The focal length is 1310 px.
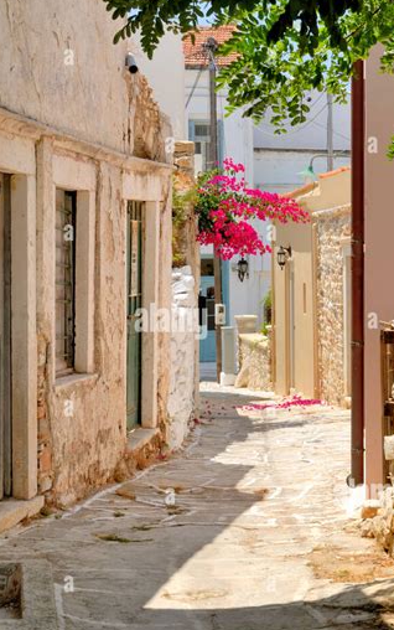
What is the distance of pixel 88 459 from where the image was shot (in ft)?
32.5

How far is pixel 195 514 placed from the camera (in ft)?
30.9

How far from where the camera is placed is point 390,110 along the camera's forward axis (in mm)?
8774

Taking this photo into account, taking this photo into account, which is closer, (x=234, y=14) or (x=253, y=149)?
(x=234, y=14)

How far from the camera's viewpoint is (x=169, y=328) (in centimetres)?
1291

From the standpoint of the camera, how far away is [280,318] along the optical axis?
22.7 meters

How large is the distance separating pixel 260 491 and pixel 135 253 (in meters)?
2.83

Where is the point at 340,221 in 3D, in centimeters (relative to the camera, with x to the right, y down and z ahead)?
(197, -128, 1803)

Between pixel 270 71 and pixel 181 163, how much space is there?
948 centimetres

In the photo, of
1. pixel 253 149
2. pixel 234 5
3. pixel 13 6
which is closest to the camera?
pixel 234 5

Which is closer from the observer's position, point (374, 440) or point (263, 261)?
point (374, 440)

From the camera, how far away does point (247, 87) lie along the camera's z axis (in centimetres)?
670

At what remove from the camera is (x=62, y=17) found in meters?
9.28

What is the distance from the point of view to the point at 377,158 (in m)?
8.86

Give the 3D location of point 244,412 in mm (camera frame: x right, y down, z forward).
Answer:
(680, 1387, 18594)

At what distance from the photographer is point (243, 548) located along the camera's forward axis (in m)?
8.02

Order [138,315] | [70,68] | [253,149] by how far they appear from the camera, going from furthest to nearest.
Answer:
1. [253,149]
2. [138,315]
3. [70,68]

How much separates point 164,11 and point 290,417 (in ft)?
41.2

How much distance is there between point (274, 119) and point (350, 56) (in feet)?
1.71

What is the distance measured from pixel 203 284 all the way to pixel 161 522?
2623 cm

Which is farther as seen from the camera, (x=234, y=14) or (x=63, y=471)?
(x=63, y=471)

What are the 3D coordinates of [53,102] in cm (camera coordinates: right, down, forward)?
(-98, -146, 900)

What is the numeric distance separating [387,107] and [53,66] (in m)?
2.29
